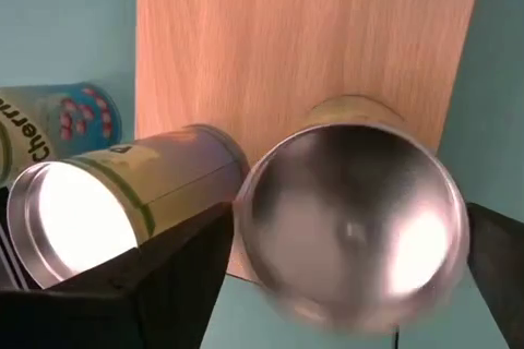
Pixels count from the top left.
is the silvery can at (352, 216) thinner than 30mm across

No.

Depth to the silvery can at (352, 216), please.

Approximately 0.116m.

